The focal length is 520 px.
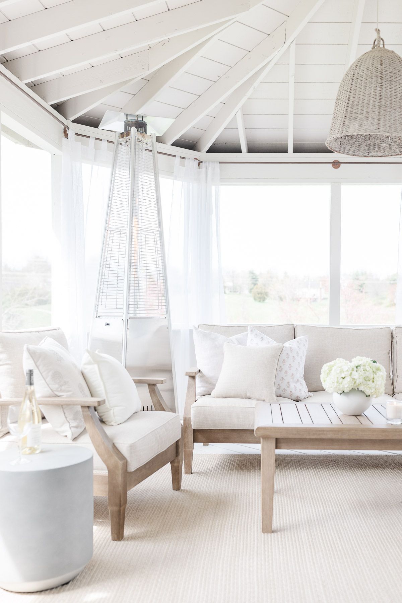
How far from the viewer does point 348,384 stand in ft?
8.57

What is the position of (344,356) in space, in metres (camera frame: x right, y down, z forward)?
(1.07, 0.41, 3.87)

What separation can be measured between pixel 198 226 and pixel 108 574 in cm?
355

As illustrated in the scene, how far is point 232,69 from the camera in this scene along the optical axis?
13.6 ft

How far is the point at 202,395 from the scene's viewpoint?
3734mm

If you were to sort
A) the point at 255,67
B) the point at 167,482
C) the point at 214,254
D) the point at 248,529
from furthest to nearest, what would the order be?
the point at 214,254 → the point at 255,67 → the point at 167,482 → the point at 248,529

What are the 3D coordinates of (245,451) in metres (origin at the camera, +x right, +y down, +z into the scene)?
(0.32, 1.10, 3.80)

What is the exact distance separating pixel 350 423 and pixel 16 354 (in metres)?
1.70

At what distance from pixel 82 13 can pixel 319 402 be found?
283 cm

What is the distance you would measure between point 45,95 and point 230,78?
1.45m

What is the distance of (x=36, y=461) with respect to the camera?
200 centimetres

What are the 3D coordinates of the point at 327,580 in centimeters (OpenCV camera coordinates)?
(49, 109, 203)

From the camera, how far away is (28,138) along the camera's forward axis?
149 inches

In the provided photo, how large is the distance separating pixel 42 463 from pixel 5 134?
2649 mm

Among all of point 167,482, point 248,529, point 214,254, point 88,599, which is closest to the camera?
point 88,599

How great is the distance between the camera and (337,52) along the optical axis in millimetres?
4043

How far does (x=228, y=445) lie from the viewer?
13.0 feet

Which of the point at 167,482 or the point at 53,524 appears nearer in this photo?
the point at 53,524

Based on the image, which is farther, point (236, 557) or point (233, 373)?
point (233, 373)

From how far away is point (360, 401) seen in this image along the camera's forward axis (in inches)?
105

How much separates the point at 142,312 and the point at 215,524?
2.13 metres

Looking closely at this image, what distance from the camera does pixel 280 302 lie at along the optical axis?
17.7 feet

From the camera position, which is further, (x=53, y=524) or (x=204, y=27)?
(x=204, y=27)
